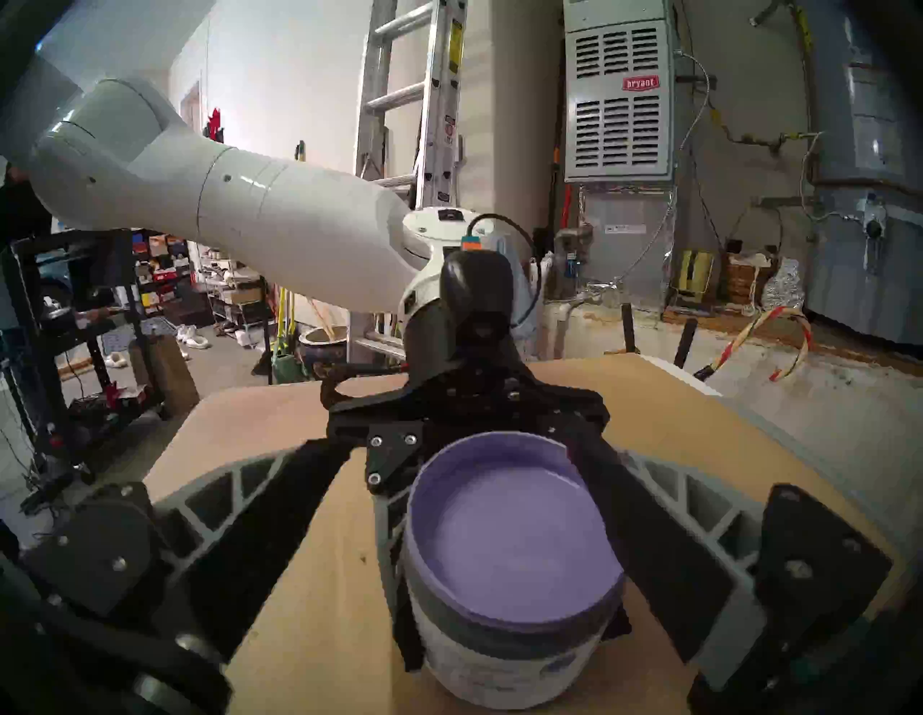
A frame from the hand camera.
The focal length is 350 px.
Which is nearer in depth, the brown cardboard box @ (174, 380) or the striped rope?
striped rope

